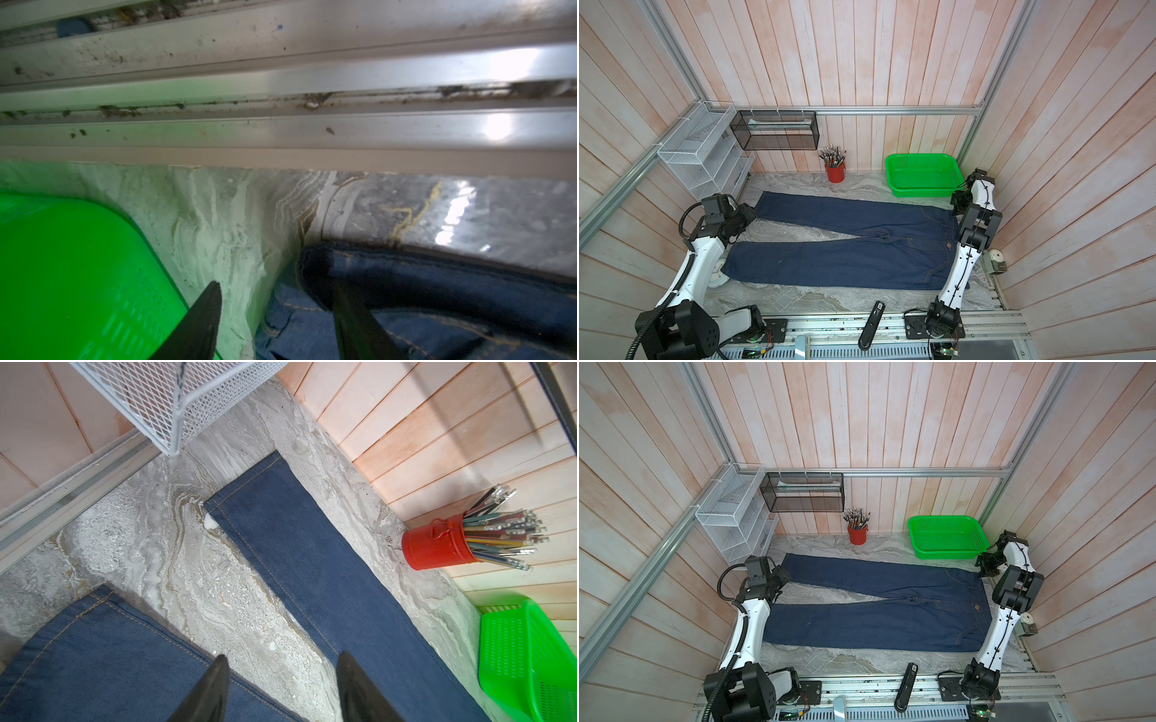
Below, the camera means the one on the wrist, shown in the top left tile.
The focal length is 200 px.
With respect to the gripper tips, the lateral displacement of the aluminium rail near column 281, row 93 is 0.4 cm to the right.
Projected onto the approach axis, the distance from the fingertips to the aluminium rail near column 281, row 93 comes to 2.8 cm.
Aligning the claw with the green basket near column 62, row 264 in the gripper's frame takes 9.2 cm to the left and 1.5 cm up.
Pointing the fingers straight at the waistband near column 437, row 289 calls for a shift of 7.4 cm to the right and 0.5 cm up.
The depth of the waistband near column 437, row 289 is 9.0 cm.
